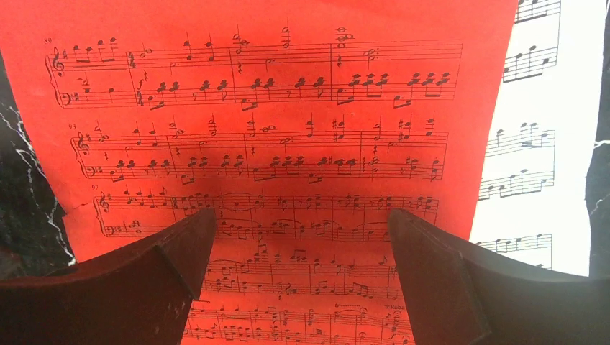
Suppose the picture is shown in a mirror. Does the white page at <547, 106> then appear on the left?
yes
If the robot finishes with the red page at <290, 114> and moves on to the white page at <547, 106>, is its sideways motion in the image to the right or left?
right
